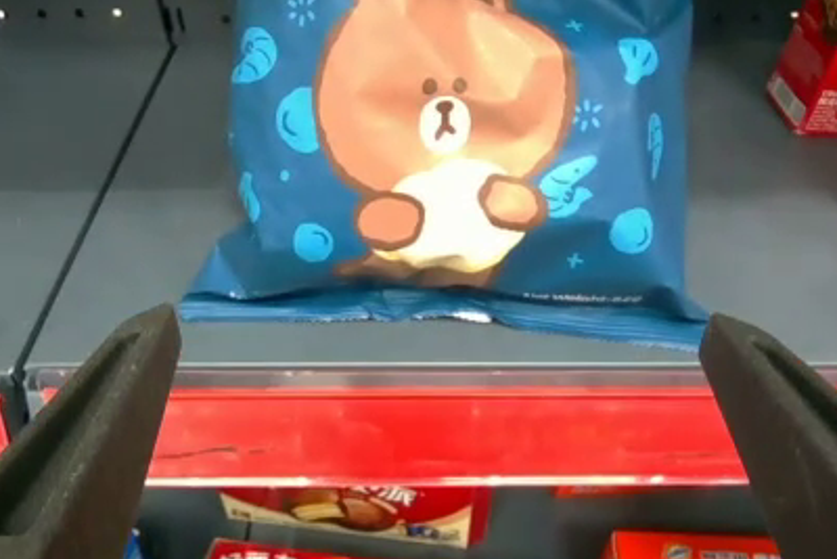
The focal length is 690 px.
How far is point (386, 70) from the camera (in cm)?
19.1
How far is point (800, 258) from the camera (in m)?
0.271
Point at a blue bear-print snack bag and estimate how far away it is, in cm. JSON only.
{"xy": [457, 130], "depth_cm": 19.7}
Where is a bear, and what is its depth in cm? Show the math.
Position in the image: (448, 76)
Edge pixels: (321, 130), (568, 130)
Apparent span = 568 − 321 = 247 px
Physical span ≈ 7.2 cm
Distance from the camera = focal length × physical span ÷ apparent span = 690 × 7.2 ÷ 247 = 20.1 cm
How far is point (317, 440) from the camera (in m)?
0.237
